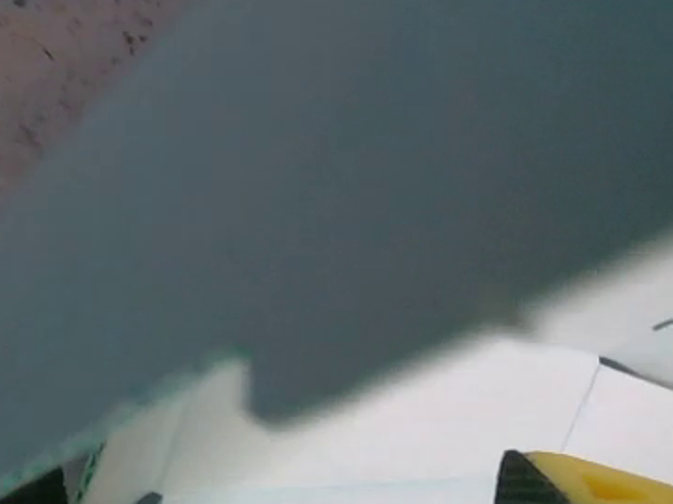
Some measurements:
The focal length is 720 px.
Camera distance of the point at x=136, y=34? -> The camera is separated from the point at x=136, y=34 by 183 mm.
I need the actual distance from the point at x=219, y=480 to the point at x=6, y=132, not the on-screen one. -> In the real scene, the point at x=219, y=480 and the point at x=6, y=132 are separated by 92 mm, point to point.
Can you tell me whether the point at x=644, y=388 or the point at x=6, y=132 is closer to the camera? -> When the point at x=644, y=388 and the point at x=6, y=132 are compared by distance to the camera, the closer is the point at x=6, y=132.
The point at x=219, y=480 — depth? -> Judging by eye, the point at x=219, y=480 is 157 mm from the camera.
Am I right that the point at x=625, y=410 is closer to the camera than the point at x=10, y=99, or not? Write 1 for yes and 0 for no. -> 0
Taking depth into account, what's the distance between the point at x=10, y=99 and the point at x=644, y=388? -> The segment joining the point at x=10, y=99 and the point at x=644, y=388 has a length of 202 mm.
